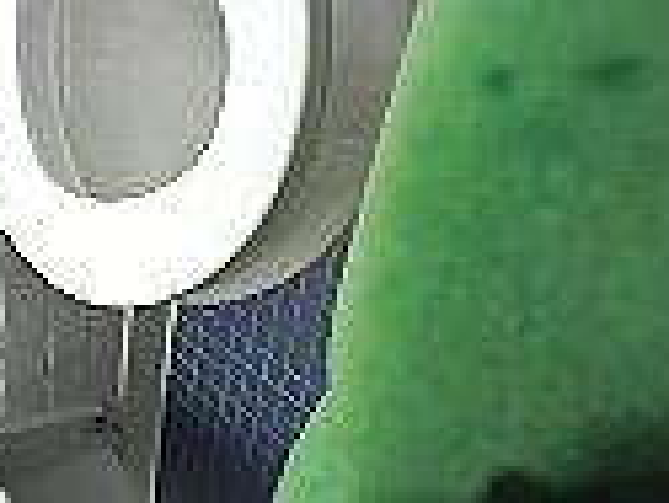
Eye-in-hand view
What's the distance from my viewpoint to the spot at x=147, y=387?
About 116.7 cm.
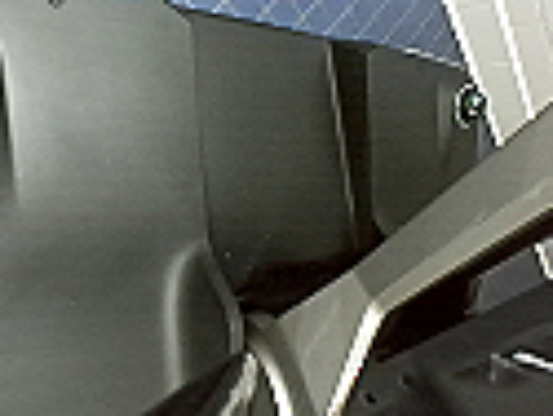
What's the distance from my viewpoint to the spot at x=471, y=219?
About 17.5 cm.
